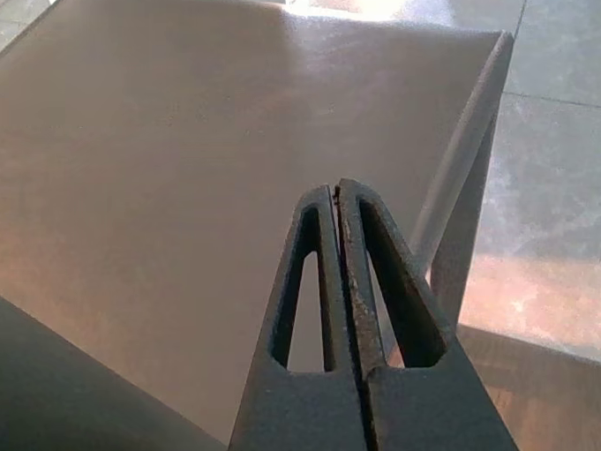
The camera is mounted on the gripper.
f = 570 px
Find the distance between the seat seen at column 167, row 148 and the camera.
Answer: approximately 33.2cm
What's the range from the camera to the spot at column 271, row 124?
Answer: approximately 33.6cm
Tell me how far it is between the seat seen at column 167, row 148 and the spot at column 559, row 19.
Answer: approximately 138.0cm
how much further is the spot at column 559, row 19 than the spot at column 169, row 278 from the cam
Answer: approximately 113.7cm
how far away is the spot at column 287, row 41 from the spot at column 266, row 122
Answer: approximately 8.4cm
